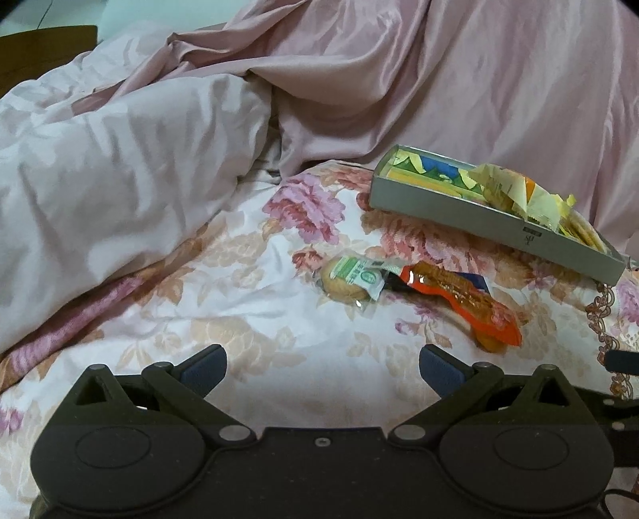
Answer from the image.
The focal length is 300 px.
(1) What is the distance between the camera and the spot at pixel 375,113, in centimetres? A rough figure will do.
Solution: about 47 centimetres
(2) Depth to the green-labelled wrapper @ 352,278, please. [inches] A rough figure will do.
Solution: about 11 inches
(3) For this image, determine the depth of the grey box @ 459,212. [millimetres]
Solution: about 275 millimetres
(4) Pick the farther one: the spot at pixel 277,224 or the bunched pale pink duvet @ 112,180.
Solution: the spot at pixel 277,224
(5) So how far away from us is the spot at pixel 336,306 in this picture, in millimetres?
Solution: about 268 millimetres
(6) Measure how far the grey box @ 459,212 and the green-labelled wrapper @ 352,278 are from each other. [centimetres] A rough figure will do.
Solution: about 13 centimetres
